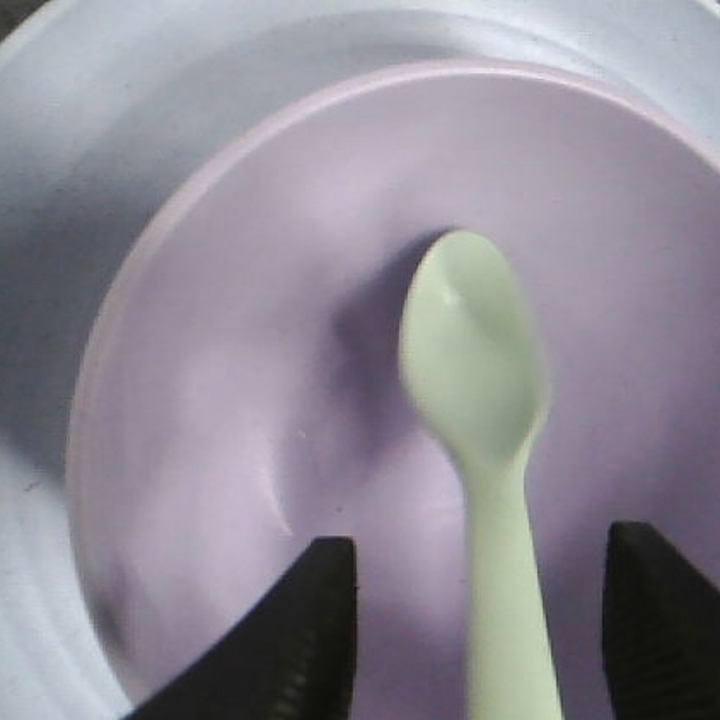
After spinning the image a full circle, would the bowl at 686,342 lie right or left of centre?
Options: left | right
right
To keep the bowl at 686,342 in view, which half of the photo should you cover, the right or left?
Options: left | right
left
